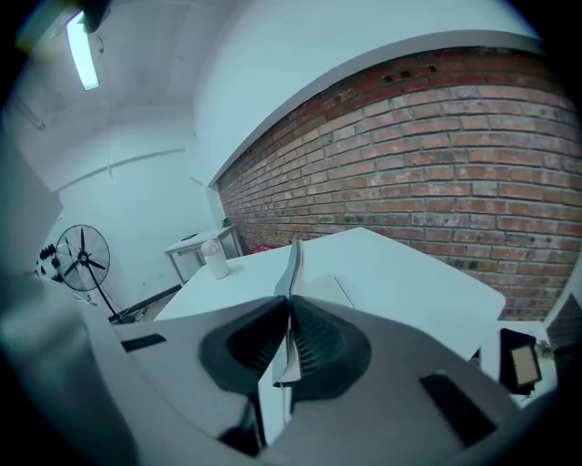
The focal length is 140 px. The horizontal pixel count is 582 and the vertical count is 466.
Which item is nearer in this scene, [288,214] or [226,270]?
[226,270]

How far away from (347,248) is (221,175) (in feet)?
6.293

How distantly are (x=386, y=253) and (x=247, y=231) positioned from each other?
4.918 feet

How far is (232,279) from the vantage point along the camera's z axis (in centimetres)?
42.6

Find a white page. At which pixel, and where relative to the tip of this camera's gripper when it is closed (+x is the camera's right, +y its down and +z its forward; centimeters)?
(320, 292), offset (7.2, 8.6, 17.7)

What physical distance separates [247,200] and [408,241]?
53.42 inches

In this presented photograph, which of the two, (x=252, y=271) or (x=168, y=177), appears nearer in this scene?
(x=252, y=271)

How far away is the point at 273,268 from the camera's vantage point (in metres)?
0.453

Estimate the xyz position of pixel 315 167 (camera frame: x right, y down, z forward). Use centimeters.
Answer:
(13.1, -34.3, 70.6)

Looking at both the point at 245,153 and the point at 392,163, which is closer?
the point at 392,163

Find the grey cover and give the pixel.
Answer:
(293, 259)

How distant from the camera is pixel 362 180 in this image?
0.556 metres

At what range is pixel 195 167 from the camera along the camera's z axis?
1843 millimetres

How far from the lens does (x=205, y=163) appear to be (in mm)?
1658

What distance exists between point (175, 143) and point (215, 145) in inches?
45.38

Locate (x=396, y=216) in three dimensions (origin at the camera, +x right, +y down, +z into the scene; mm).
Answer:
(447, -57, 495)

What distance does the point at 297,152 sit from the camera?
75.0 cm

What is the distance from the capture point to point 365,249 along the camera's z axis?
1.374 ft

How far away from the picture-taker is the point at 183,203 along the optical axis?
1754mm
